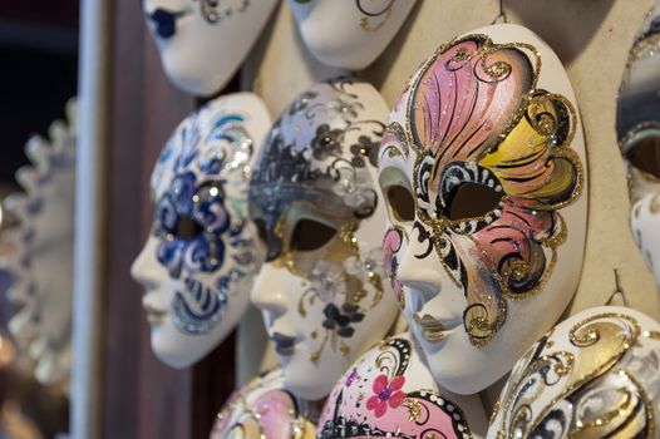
**In the real world, how long is the partially visible mask @ x=323, y=235?**
0.22 m.

**What's the span of the venetian mask @ x=484, y=201 along its longest direction?**
0.23 m.

**Need to know how long the mask with floral pattern @ x=202, y=228 is before moving on.**
0.22 m.

